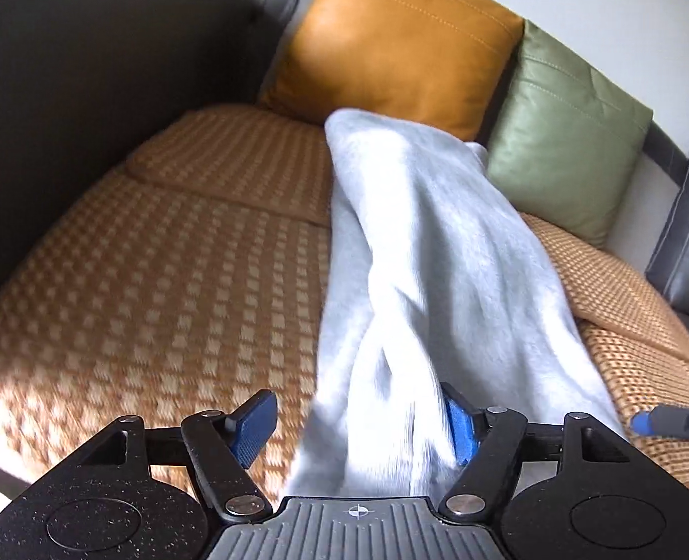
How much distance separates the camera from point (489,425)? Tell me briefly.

About 9.5 centimetres.

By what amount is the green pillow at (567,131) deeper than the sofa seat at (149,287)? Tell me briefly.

Roughly 43.3 centimetres farther from the camera.

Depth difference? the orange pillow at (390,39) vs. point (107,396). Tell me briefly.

About 41.4 centimetres.

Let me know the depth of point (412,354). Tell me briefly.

About 14.7 centimetres from the camera.

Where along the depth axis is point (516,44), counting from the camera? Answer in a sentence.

The camera is 58.6 centimetres from point (516,44).

